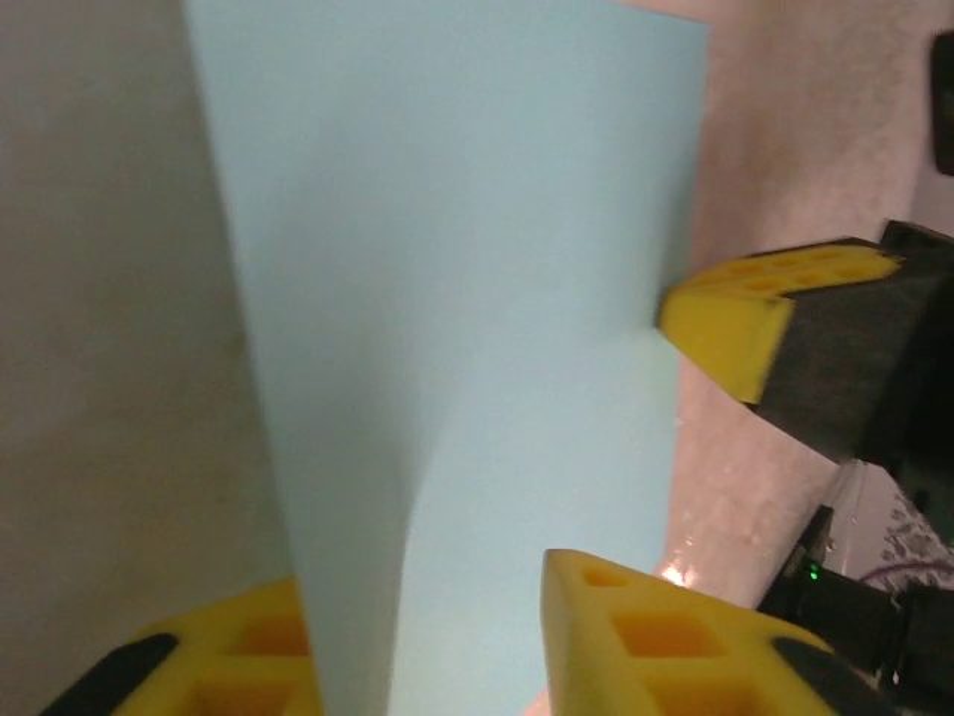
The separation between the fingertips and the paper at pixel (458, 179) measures 7.3 cm.
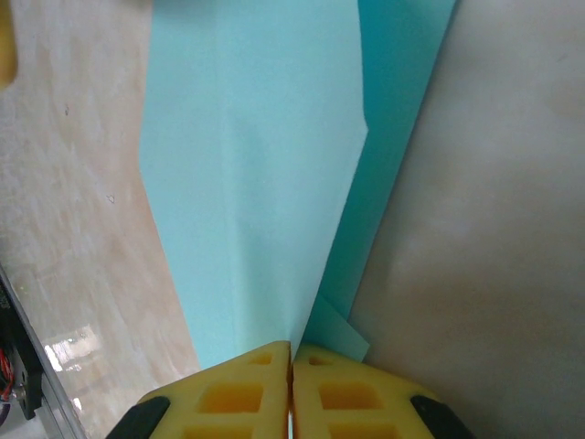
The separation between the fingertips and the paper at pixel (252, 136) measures 5.8 cm.
